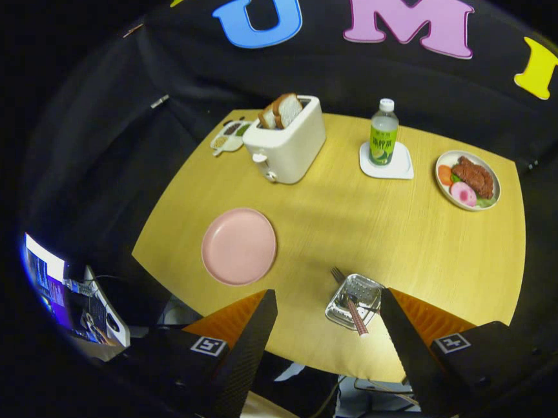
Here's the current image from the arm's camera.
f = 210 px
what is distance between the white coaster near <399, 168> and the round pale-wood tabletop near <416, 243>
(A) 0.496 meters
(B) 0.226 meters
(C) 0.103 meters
(B)
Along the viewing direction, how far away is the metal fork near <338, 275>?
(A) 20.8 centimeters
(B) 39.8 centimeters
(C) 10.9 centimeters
(B)
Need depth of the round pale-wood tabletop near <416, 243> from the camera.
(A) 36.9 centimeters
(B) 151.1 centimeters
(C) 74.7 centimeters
(A)
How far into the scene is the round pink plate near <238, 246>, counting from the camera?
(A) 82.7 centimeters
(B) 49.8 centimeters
(B)
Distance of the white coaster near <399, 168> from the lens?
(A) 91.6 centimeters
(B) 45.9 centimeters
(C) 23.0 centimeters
(B)
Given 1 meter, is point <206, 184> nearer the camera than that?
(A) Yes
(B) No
(A)
